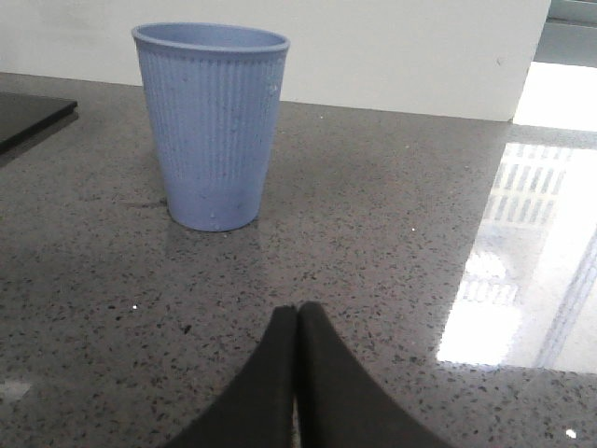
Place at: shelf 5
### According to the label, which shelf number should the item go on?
The item should go on shelf 5.

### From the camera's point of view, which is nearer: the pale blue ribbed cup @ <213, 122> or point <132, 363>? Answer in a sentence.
For the pale blue ribbed cup @ <213, 122> versus point <132, 363>, closer to the camera is point <132, 363>.

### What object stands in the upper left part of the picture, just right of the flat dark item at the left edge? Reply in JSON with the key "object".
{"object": "cup"}

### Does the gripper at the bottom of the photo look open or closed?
It looks closed.

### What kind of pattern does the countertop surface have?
The countertop has a fine speckled pattern.

